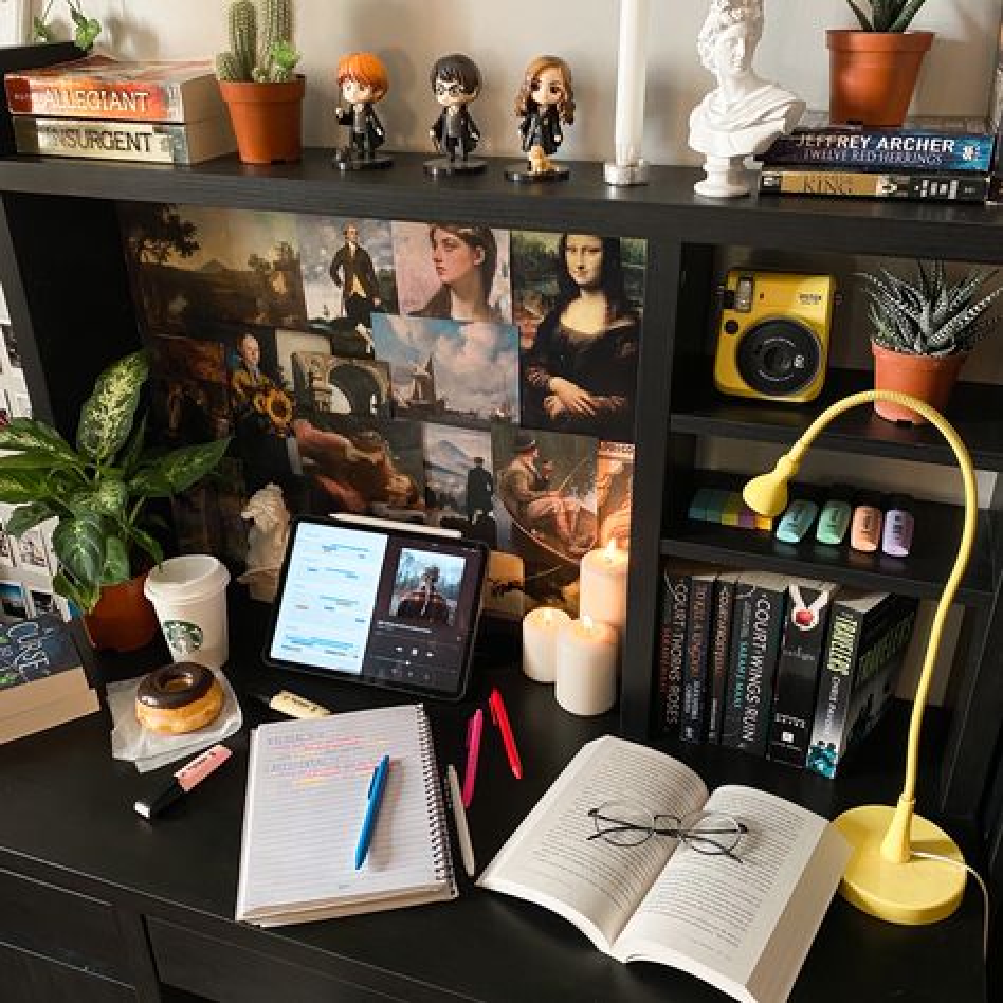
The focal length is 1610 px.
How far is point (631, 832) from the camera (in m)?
1.315
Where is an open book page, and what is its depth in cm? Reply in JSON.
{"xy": [582, 860], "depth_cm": 128.7}
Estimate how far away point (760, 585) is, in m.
1.373
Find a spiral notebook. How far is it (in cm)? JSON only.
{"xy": [333, 815], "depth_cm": 135.0}
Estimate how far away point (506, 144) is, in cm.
143.8
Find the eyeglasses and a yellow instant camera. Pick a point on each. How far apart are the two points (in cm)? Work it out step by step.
Eyeglasses: at (671, 826), depth ≈ 133.3 cm
Yellow instant camera: at (773, 335), depth ≈ 131.0 cm
Offset across the image ≈ 41.1 cm
Depth offset = 133.3 - 131.0 = 2.3 cm
Distance = √(offset across the image² + depth offset²) = √(41.1² + 2.3²) = 41.2 cm
